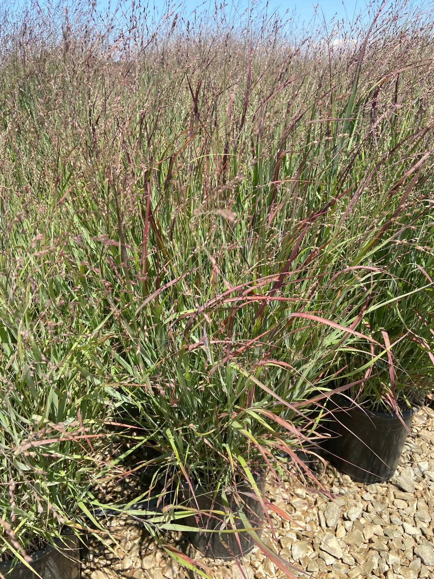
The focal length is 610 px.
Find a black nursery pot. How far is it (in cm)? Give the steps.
Location: (364, 441)
Endpoints: (326, 422), (398, 459)
Span in pixels = sqrt((398 - 326)^2 + (459 - 422)^2) = 81 px
Physical span ≈ 25.5 cm
Depth = focal length * physical span / span in pixels = 610 * 25.5 / 81 = 192.0 cm
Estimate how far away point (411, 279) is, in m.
1.85
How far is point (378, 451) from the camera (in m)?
1.91
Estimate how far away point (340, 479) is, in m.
1.94
